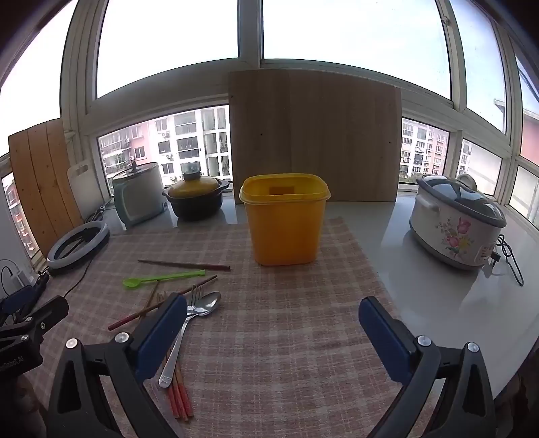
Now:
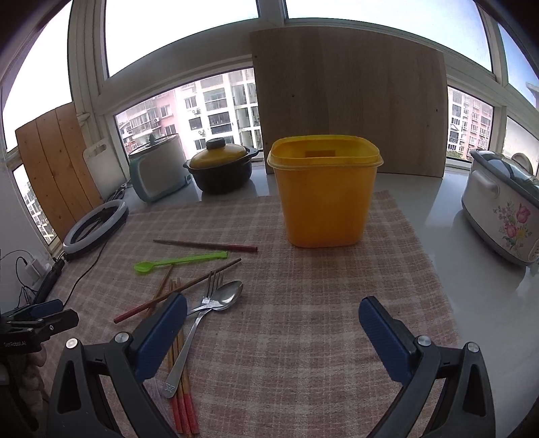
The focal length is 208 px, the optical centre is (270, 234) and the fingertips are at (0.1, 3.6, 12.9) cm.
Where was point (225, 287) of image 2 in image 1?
[206, 297]
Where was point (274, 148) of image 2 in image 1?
[244, 185]
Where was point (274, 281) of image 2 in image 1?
[245, 292]
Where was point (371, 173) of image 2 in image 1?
[321, 205]
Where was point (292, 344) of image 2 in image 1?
[263, 338]
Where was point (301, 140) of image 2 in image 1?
[267, 178]
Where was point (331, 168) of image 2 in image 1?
[290, 203]
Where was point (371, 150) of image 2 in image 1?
[322, 186]
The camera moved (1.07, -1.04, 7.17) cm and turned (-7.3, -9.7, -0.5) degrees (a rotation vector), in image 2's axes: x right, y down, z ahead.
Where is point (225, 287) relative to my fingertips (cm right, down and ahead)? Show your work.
In image 1: (206, 297)
Lens distortion: too large to triangulate
Estimated depth ≈ 25.8 cm
Right of the camera ≈ -5.9 cm
Down from the camera ≈ 6.9 cm
Offset = (right, down, depth) − fingertips = (-5.9, 6.9, 25.8) − (0.1, 3.6, 12.9) = (-6.0, 3.3, 12.9) cm
Would closing now pinch that exact spot? no
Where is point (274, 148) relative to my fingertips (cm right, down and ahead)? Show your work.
In image 1: (244, 185)
Lens distortion: small
Corrected for the turn = (244, 185) rotated by (7.3, 9.7, 0.5) degrees = (280, 156)
Shift in y = 156 − 148 = 8 px, too small to triangulate
Estimated depth ≈ 27.0 cm
Right of the camera ≈ 0.4 cm
Down from the camera ≈ -11.9 cm
Offset = (right, down, depth) − fingertips = (0.4, -11.9, 27.0) − (0.1, 3.6, 12.9) = (0.3, -15.5, 14.1) cm
Would closing now pinch that exact spot? no
